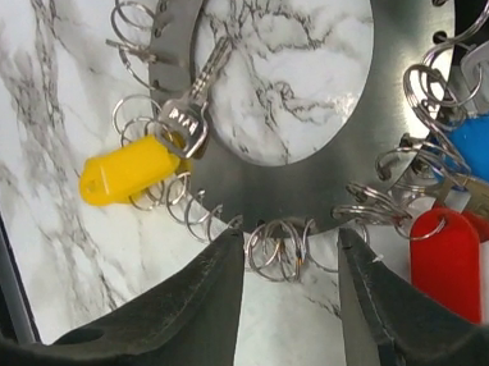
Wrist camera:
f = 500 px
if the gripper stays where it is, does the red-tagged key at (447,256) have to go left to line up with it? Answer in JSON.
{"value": true}

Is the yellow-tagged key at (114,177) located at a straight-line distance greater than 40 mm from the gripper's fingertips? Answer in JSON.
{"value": true}

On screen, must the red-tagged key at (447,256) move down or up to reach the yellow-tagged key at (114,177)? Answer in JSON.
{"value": "up"}

